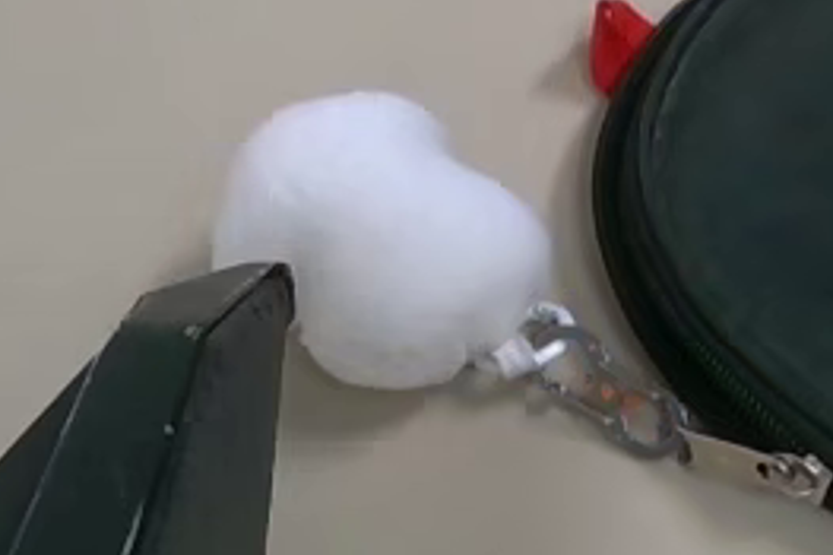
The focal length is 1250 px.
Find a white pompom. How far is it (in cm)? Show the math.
Position in the image: (416, 255)
Edges: (262, 131), (489, 346)
Size in the image = sqrt((489 - 262)**2 + (346 - 131)**2) = 313 px
Real size ~ 5.0 cm
Depth = focal length * real size / size in the image = 1250 * 5.0 / 313 = 20.0 cm
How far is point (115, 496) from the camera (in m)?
0.065
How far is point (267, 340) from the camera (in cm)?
9.0
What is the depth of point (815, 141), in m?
0.227
